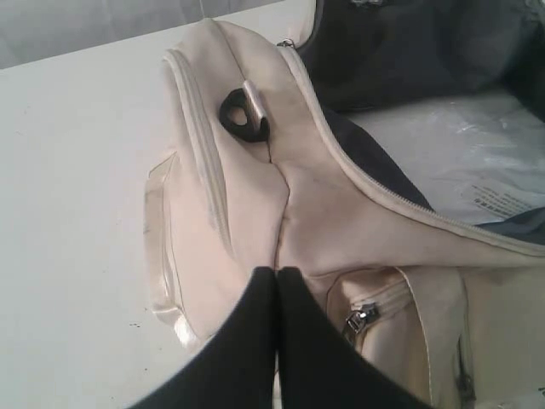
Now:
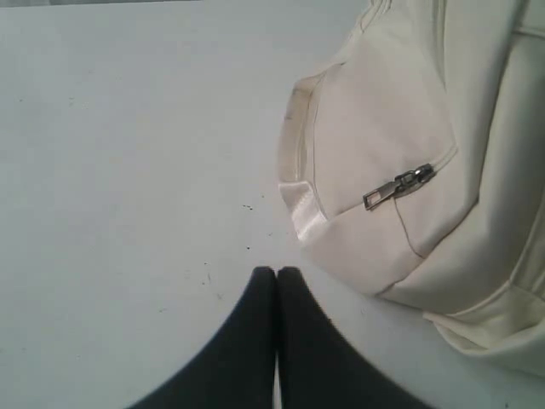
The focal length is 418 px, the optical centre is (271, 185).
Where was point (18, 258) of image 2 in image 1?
out of view
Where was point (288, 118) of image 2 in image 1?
[147, 231]
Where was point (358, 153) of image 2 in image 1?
[210, 285]
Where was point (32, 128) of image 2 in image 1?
out of view
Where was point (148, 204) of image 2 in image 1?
[43, 351]
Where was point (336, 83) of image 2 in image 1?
[180, 198]
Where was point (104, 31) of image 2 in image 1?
out of view
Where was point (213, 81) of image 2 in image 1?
[65, 179]
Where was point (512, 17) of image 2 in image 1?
[271, 261]
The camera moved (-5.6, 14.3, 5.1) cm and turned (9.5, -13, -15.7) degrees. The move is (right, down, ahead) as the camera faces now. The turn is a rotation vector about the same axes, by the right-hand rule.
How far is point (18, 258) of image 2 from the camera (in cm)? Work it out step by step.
In image 1: out of view, so can't triangulate
Estimated depth ≈ 29.7 cm
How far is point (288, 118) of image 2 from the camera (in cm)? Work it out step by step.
In image 1: (147, 231)
Lens distortion: small
Without the rotation = (147, 231) rotated by (-9.5, 13, 15.7) degrees = (226, 277)
Shift in y = 277 - 118 = 159 px
Pixels from centre = 277 - 185 = 92 px
Depth = (focal length · move down - pixels from centre · move ahead) / shift = (418 · 14.3 - 92 · 5.1) / 159 = (5977.4 - 469.2) / 159 = 5508.2 / 159 = 34.6 cm
